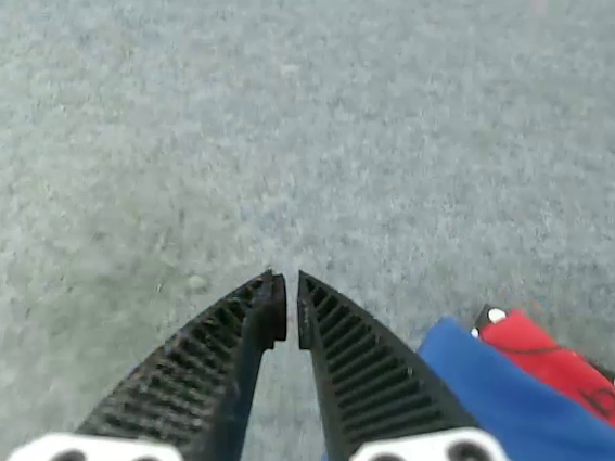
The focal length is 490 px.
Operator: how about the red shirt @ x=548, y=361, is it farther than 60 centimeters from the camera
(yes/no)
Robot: No
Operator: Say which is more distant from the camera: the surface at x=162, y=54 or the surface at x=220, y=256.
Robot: surface at x=162, y=54
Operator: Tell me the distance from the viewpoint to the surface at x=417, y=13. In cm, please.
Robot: 47.0
